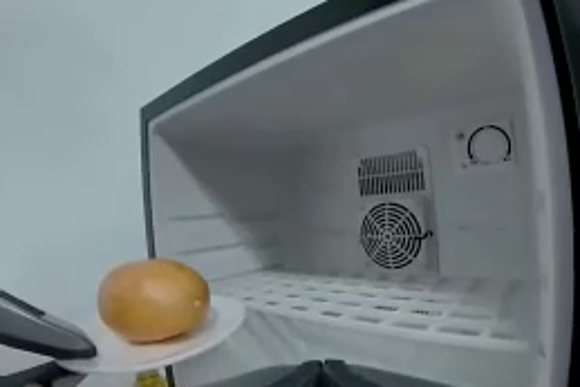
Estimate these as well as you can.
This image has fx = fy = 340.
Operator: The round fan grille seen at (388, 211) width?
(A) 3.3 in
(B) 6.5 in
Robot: (A) 3.3 in
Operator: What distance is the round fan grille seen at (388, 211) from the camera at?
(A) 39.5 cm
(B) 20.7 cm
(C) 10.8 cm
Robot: (A) 39.5 cm
